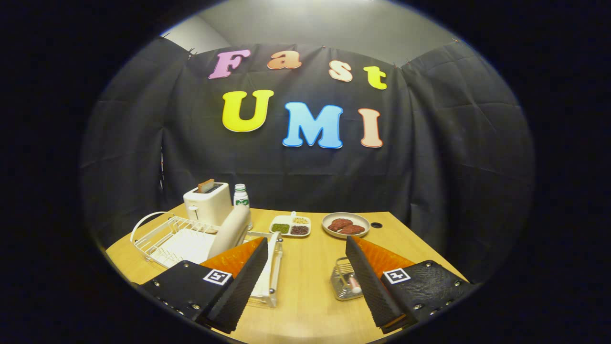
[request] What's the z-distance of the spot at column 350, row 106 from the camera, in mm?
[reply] roughly 883 mm
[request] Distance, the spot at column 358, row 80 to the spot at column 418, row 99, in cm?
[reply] roughly 49.1 cm
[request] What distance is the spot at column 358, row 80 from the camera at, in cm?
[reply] roughly 85.5 cm
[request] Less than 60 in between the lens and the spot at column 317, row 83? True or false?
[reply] true
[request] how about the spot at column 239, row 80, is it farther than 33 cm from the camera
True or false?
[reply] true
